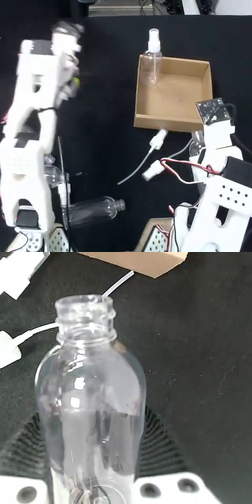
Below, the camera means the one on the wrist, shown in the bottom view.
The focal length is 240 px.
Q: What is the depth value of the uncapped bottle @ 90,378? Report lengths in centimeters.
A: 9.6cm.
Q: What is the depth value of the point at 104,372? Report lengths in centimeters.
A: 9.8cm.
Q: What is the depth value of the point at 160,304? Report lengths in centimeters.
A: 19.5cm.
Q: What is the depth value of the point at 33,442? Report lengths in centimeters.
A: 9.6cm.
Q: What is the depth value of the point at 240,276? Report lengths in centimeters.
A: 20.4cm.
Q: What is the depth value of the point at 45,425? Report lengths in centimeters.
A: 9.9cm.
